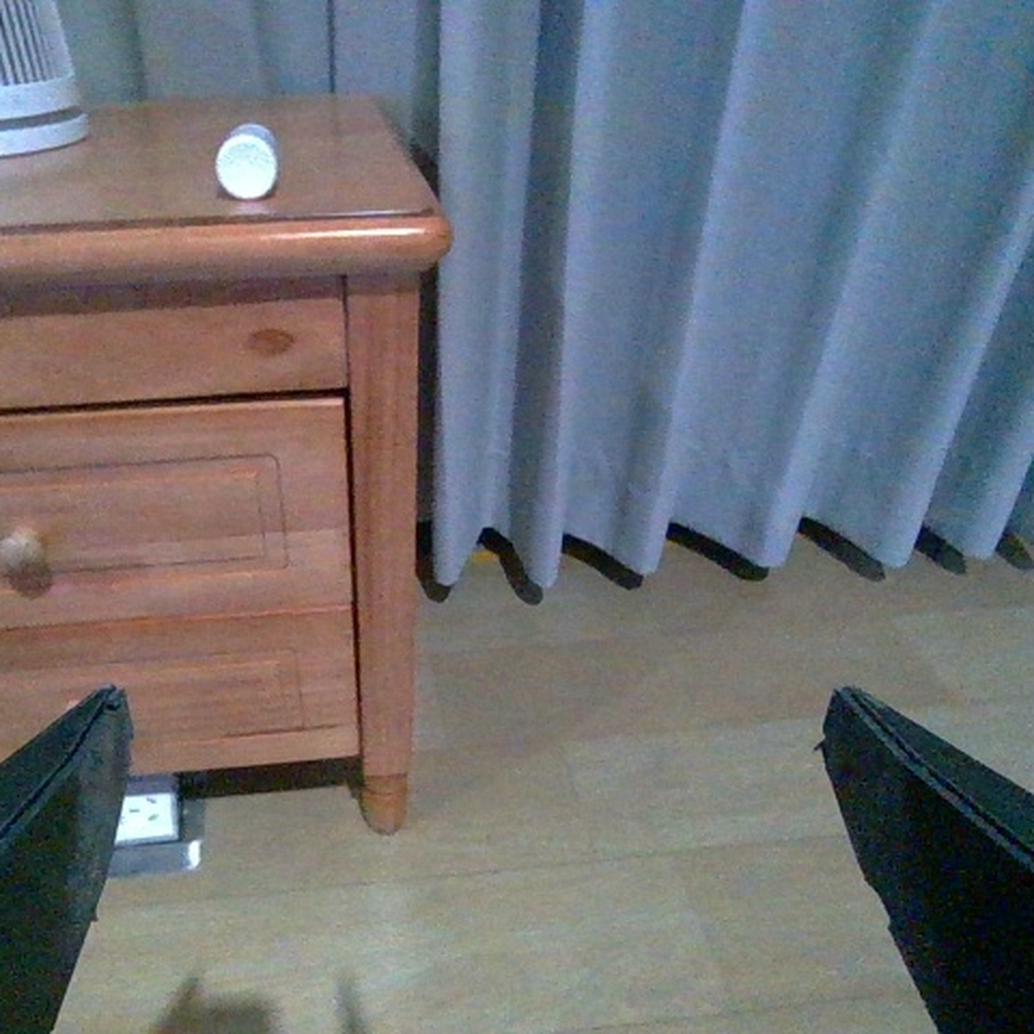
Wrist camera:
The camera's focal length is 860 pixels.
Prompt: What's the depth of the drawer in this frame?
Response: about 50.6 centimeters

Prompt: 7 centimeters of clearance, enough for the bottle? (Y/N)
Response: Y

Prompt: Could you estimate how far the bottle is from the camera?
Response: about 43.2 centimeters

